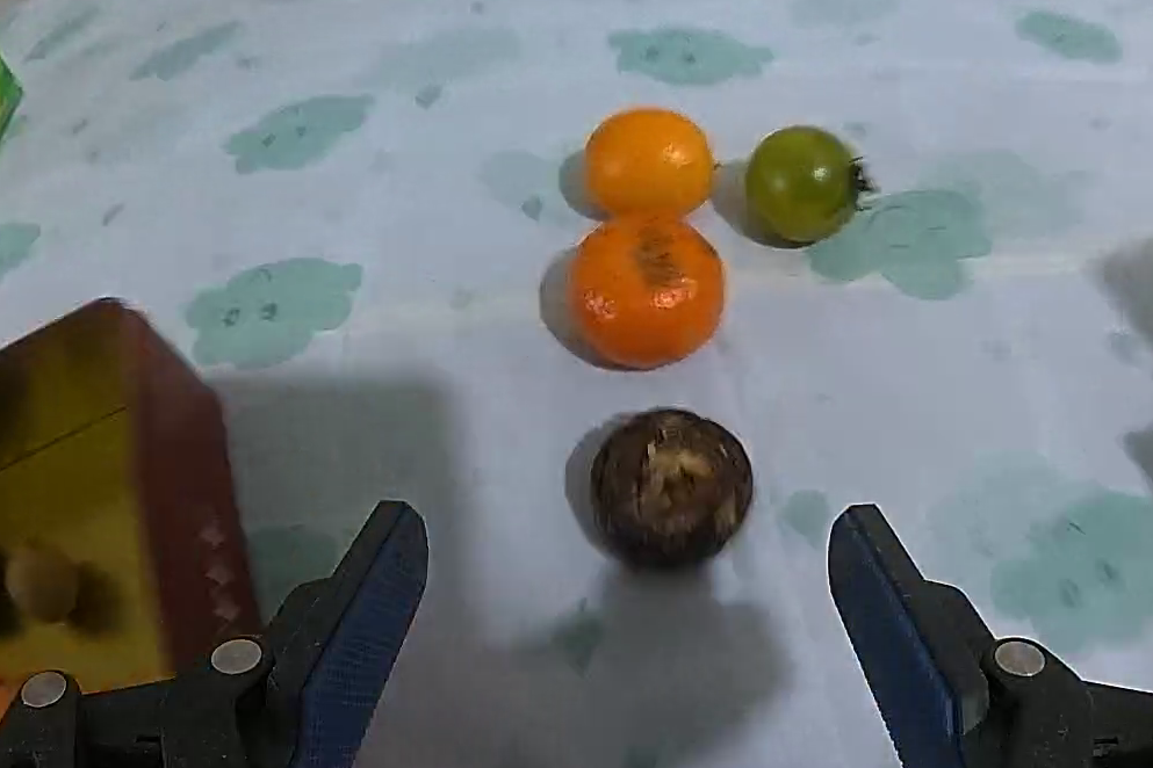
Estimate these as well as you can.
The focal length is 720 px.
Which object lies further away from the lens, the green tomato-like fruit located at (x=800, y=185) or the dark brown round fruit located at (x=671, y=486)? Checking the green tomato-like fruit located at (x=800, y=185) against the dark brown round fruit located at (x=671, y=486), the farther from the camera turns out to be the green tomato-like fruit.
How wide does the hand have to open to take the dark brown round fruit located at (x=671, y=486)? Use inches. For the dark brown round fruit located at (x=671, y=486), the width is 1.5 in.
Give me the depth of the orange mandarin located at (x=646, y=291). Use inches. The orange mandarin located at (x=646, y=291) appears at a camera distance of 6.9 in.
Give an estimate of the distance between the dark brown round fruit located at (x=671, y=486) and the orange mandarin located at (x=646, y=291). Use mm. The orange mandarin located at (x=646, y=291) lies at a distance from the dark brown round fruit located at (x=671, y=486) of about 49 mm.
